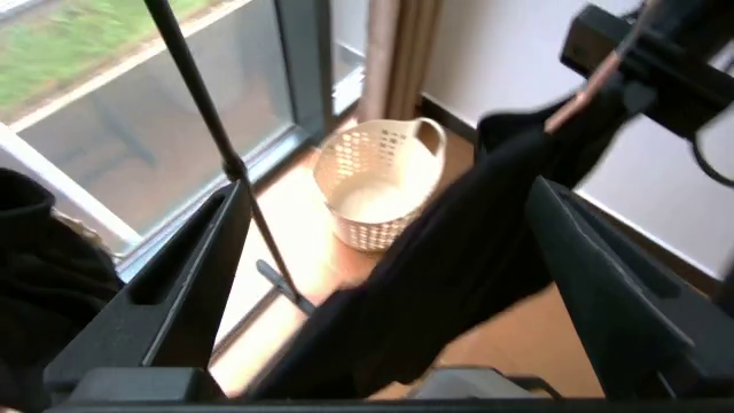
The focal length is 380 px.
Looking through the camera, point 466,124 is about 171 cm away.
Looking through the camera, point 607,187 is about 144 cm away.
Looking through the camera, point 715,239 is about 127 cm away.
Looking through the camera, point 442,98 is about 172 cm away.
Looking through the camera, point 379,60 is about 127 cm away.
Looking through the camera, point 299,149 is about 162 cm away.
